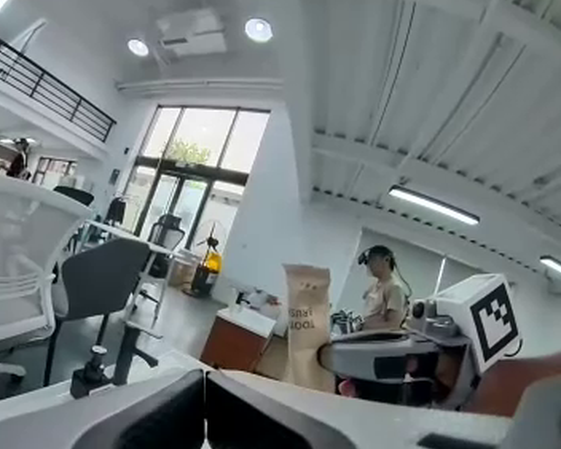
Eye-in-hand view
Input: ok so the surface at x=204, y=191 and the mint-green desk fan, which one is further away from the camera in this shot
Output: I can't answer that: there isn't a mint-green desk fan in the photo.
